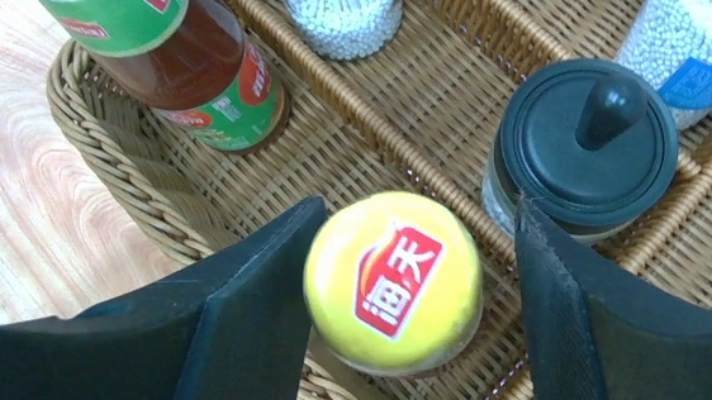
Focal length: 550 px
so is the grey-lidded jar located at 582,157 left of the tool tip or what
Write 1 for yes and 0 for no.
0

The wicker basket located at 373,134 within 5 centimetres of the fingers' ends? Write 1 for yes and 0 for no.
0

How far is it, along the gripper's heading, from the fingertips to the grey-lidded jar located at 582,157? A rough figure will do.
3 centimetres.

